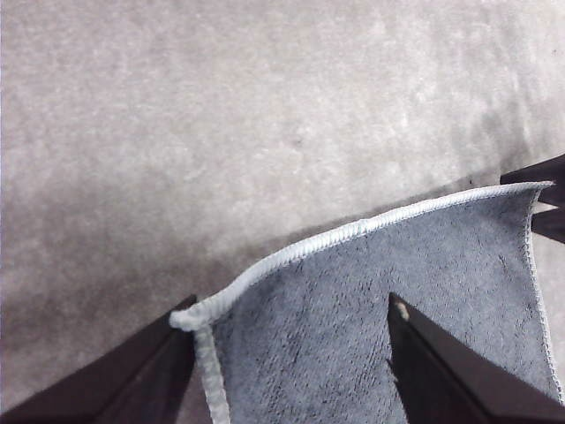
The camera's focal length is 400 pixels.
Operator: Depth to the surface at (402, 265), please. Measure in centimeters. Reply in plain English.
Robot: It's roughly 19.6cm from the lens.
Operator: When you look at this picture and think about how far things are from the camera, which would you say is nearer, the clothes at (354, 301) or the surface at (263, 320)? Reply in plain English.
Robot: The surface at (263, 320) is nearer the lens.
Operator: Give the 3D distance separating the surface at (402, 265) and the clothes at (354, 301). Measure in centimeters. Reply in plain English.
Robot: 3.6cm or so.
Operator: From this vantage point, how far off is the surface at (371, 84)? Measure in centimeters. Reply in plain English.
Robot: About 20.3cm.
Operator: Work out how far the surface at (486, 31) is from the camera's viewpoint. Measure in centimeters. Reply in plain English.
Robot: It's about 27.6cm away.
